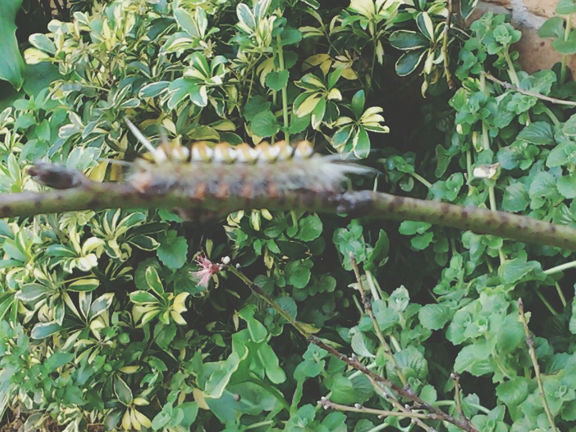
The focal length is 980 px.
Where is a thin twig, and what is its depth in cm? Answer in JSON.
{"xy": [373, 319], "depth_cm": 79.8}
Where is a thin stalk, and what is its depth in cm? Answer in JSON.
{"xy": [568, 24], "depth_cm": 89.6}
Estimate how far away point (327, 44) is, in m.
1.006
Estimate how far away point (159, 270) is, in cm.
94.7
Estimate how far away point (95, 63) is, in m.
0.980
